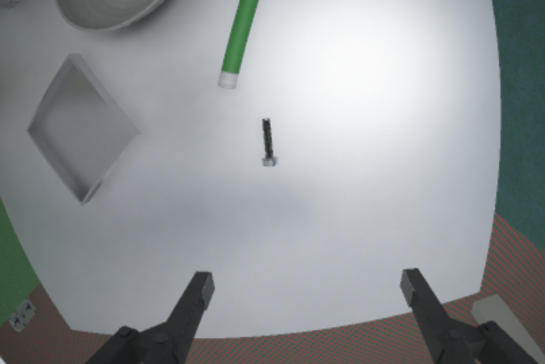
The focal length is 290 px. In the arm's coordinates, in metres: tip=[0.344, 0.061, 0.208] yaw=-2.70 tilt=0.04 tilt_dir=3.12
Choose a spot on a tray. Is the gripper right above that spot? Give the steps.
Tray: pixel (80, 129)
Going straight down, the gripper lands at: (298, 164)
Error right in the picture ~ -0.242 m
Error up in the picture ~ 0.050 m
Picture right, in the arm's axes = (cos(yaw), sin(yaw)) = (cos(-2.70), sin(-2.70)) = (-0.904, -0.427)
Picture up, in the arm's axes = (-sin(yaw), cos(yaw)) = (0.427, -0.904)
Move = error right * picture right + error up * picture up = -0.242 * (-0.904, -0.427) + 0.050 * (0.427, -0.904) = (0.240, 0.058) m
New position = tip + move = (0.344, 0.061) + (0.240, 0.058) = (0.584, 0.119) m
Length of the move = sqrt(0.240**2 + 0.058**2) = 0.247 m
Lined up (within 0.02 m)? 0.247 >= 0.02, so no
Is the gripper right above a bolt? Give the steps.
Bolt: pixel (268, 145)
Going straight down, the gripper lands at: (298, 164)
Error right in the picture ~ -0.028 m
Error up in the picture ~ 0.021 m
Picture right, in the arm's axes = (cos(yaw), sin(yaw)) = (cos(-2.70), sin(-2.70)) = (-0.904, -0.427)
Picture up, in the arm's axes = (-sin(yaw), cos(yaw)) = (0.427, -0.904)
Move = error right * picture right + error up * picture up = -0.028 * (-0.904, -0.427) + 0.021 * (0.427, -0.904) = (0.034, -0.007) m
New position = tip + move = (0.344, 0.061) + (0.034, -0.007) = (0.378, 0.054) m
Length of the move = sqrt(0.034**2 + (-0.007)**2) = 0.035 m
Lined up (within 0.02 m)? 0.035 >= 0.02, so no
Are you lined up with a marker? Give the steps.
Marker: pixel (244, 21)
Going straight down, the gripper lands at: (298, 164)
Error right in the picture ~ -0.046 m
Error up in the picture ~ 0.132 m
Picture right, in the arm's axes = (cos(yaw), sin(yaw)) = (cos(-2.70), sin(-2.70)) = (-0.904, -0.427)
Picture up, in the arm's axes = (-sin(yaw), cos(yaw)) = (0.427, -0.904)
Move = error right * picture right + error up * picture up = -0.046 * (-0.904, -0.427) + 0.132 * (0.427, -0.904) = (0.098, -0.100) m
New position = tip + move = (0.344, 0.061) + (0.098, -0.100) = (0.442, -0.039) m
Length of the move = sqrt(0.098**2 + (-0.100)**2) = 0.140 m
Lined up (within 0.02 m)? 0.140 >= 0.02, so no
